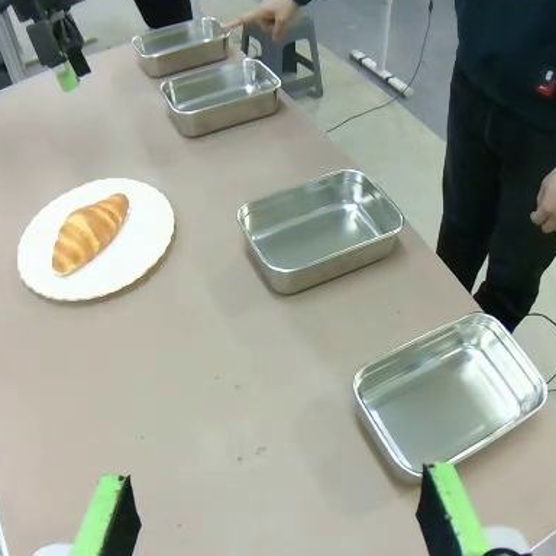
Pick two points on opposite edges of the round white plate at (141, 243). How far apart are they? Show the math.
True size ≈ 22.4 cm
Opposite edges: (19, 270), (171, 209)
Size in the image = √((171 − 19)² + (270 − 209)²) = 164 px
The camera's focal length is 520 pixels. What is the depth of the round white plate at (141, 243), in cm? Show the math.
Distance = focal length × true size / size in the image = 520 × 22.4 / 164 = 71.0 cm
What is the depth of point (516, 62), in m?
0.66
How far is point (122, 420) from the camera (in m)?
0.54
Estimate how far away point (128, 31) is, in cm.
282.4
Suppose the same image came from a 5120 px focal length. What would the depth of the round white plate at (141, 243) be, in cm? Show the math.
Distance = focal length × true size / size in the image = 5120 × 22.4 / 164 = 699.3 cm
